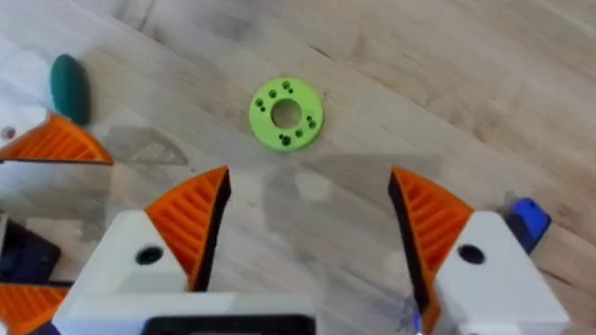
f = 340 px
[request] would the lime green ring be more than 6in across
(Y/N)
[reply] N
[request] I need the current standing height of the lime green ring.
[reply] 0.8in
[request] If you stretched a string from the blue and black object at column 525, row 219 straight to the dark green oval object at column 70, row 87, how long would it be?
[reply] 22.0in
